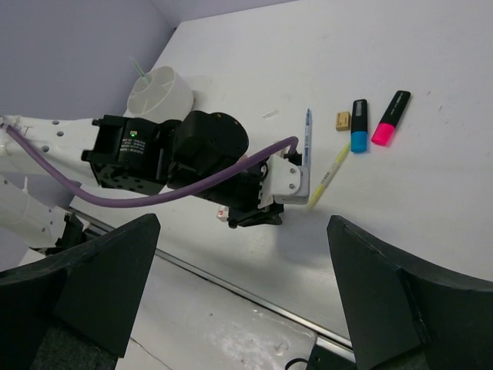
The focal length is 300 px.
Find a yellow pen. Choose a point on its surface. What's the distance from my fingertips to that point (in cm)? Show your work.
Where the fingertips would meet: pixel (241, 221), depth: about 14.9 cm
Yellow pen: pixel (341, 157), depth: about 50.7 cm
Forward = object depth - fingertip depth = 50.7 - 14.9 = 35.8 cm
Right of the fingertips: about 15.4 cm
Down from the fingertips: about -6.1 cm
Total distance = sqrt(forward^2 + right^2 + down^2) = sqrt(35.8^2 + 15.4^2 + (-6.1)^2) = 39.4 cm
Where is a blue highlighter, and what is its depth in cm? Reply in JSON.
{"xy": [360, 105], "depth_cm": 52.4}
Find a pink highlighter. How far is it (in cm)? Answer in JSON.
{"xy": [386, 129], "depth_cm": 48.0}
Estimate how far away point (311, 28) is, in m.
0.698
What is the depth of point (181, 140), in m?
0.313
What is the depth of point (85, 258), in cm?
8.9
